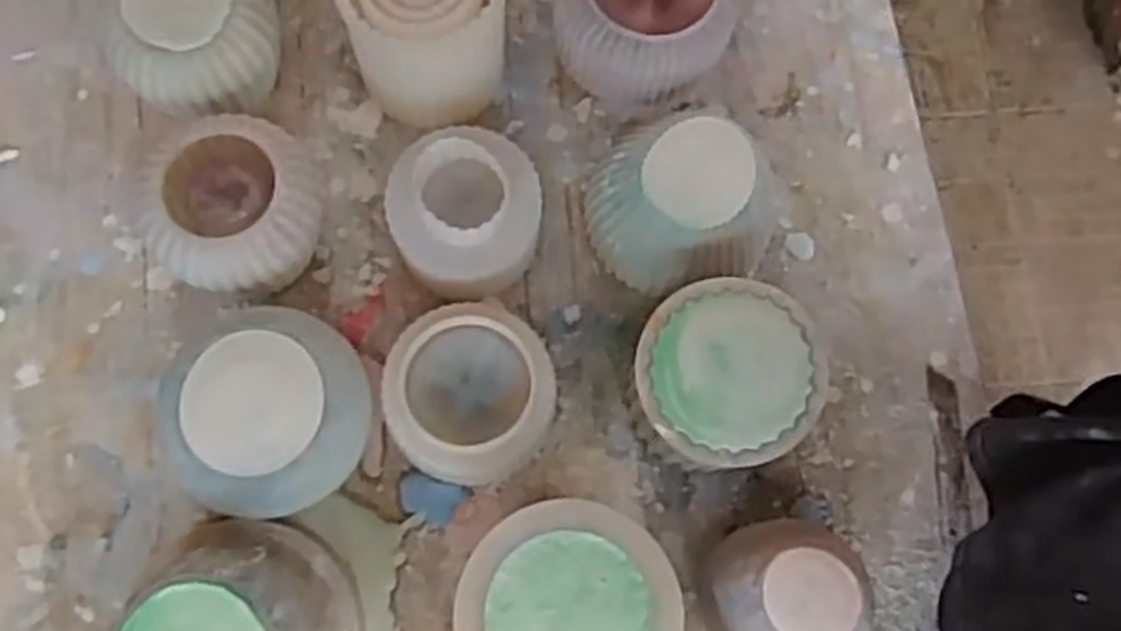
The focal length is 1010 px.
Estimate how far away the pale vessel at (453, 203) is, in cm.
57.5
